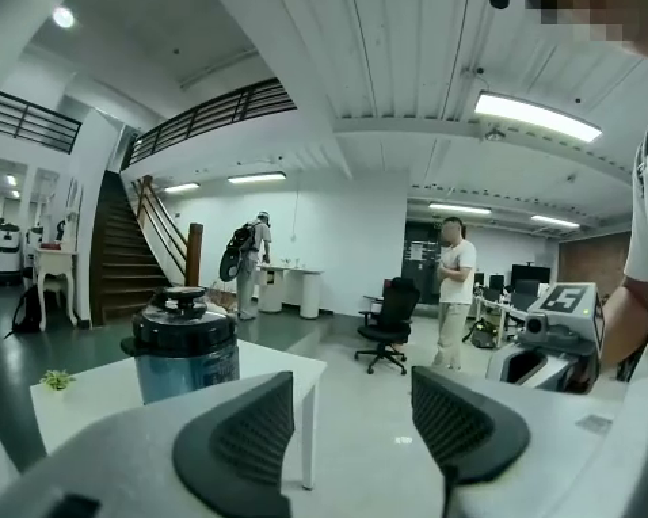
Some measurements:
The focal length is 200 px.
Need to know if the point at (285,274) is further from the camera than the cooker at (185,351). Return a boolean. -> True
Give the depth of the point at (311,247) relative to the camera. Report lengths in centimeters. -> 357.7 centimeters
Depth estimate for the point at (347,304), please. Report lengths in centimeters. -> 333.3 centimeters
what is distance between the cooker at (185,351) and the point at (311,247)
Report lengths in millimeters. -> 3266 millimeters
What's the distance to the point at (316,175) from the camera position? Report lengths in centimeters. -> 362.8 centimeters
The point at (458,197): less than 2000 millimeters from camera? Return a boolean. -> False
